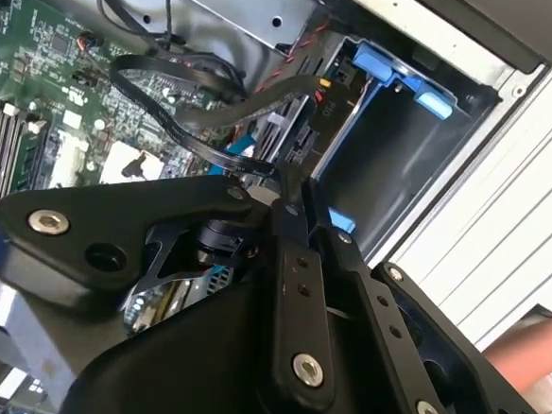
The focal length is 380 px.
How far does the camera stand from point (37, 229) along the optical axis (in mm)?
69

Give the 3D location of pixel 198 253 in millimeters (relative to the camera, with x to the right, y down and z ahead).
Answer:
(-22, 13, 108)

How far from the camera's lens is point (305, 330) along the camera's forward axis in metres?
0.074

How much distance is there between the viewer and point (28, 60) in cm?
29.1

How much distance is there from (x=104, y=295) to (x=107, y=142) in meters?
0.285

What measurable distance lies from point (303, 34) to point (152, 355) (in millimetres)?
186

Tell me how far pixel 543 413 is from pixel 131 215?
719mm

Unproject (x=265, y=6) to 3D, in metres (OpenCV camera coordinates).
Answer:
(-0.006, -0.107, 0.197)

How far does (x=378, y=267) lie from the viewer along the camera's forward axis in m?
0.119

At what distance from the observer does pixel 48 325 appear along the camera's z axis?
0.065m

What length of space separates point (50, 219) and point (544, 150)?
0.380 metres

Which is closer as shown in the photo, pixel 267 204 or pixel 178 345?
pixel 178 345

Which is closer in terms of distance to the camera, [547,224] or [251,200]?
[251,200]

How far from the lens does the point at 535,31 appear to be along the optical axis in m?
0.135

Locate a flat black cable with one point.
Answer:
(203, 119)

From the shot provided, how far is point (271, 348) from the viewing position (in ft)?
0.221

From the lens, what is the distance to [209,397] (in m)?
0.062

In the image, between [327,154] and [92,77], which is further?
[92,77]
